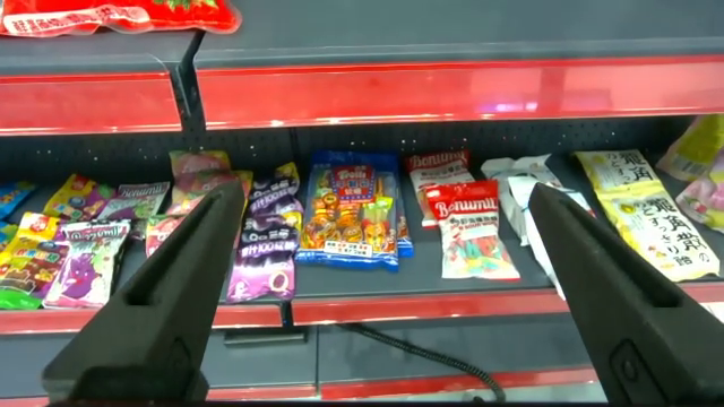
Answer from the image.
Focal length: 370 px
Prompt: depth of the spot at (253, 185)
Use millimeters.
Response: Depth: 666 mm.

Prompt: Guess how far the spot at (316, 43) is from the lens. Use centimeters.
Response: About 24.5 cm from the camera.

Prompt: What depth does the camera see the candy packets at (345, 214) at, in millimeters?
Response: Somewhere near 587 mm.

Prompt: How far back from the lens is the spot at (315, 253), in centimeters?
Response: About 54.9 cm from the camera.

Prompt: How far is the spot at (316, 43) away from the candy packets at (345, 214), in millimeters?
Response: About 360 mm.

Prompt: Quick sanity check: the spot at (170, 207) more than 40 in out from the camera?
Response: No

